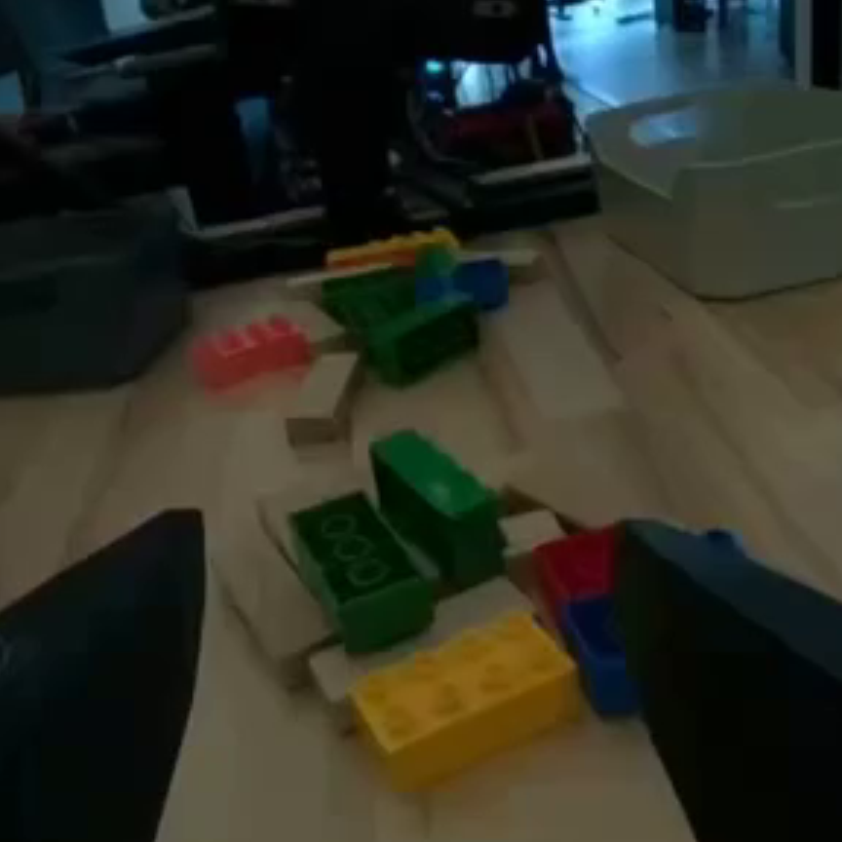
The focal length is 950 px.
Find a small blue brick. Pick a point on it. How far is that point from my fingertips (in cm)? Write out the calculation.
Where the fingertips would meet: at (422, 550), depth ≈ 10.9 cm
Small blue brick: at (592, 632), depth ≈ 29.3 cm
Ahead = object depth - fingertip depth = 29.3 - 10.9 = 18.4 cm
Right of the fingertips ≈ 7.0 cm
Down from the fingertips ≈ 5.7 cm
Straight-line distance = sqrt(ahead^2 + right^2 + down^2) = sqrt(18.4^2 + 7.0^2 + 5.7^2) = 20.5 cm
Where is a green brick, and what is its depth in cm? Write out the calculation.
Pixel: (363, 577)
Opposite edges: (316, 598), (401, 546)
Size in the image = sqrt((401 - 316)^2 + (598 - 546)^2) = 100 px
Real size ≈ 3.4 cm
Distance from the camera = focal length * real size / size in the image = 950 * 3.4 / 100 = 32.3 cm
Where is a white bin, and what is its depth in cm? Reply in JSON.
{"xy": [752, 173], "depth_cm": 50.1}
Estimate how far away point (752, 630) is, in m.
0.078
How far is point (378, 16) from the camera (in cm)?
53.8
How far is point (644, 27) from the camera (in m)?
4.236
